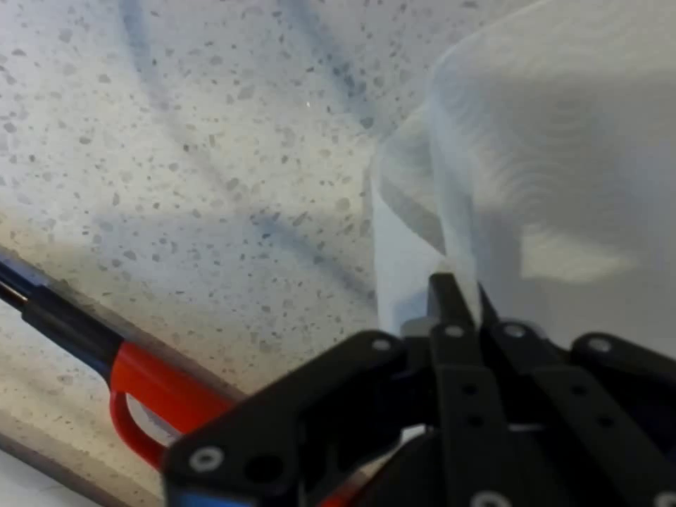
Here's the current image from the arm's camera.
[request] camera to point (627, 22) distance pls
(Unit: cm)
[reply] 17.5 centimeters
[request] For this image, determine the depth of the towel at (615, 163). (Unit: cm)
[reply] 19.1 centimeters
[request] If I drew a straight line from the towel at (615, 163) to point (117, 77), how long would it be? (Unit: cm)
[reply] 18.1 centimeters
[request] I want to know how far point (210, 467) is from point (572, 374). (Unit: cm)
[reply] 7.0 centimeters
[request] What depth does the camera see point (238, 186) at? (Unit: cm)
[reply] 19.4 centimeters
